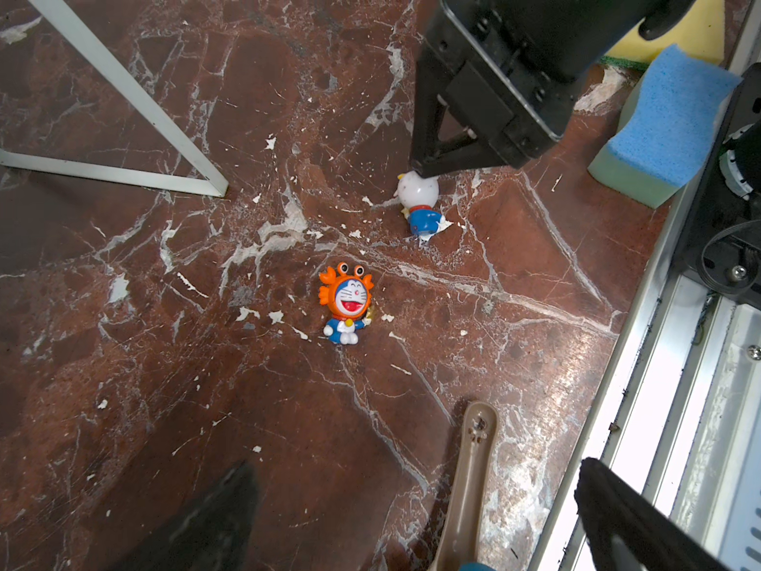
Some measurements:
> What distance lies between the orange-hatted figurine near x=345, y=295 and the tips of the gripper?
5.4 inches
